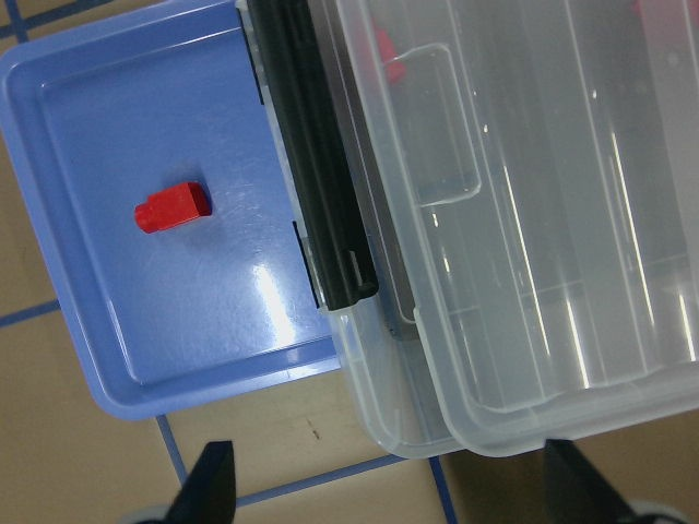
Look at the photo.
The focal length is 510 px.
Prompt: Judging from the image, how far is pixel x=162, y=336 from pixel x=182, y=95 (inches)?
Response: approximately 8.7 in

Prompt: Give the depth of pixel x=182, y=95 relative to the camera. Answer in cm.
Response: approximately 44.4 cm

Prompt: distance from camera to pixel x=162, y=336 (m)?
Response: approximately 0.473 m

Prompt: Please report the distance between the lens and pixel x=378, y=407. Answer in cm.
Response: approximately 29.8 cm

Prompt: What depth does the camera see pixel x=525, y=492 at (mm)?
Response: approximately 490 mm

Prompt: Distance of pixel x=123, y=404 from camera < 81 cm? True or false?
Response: true

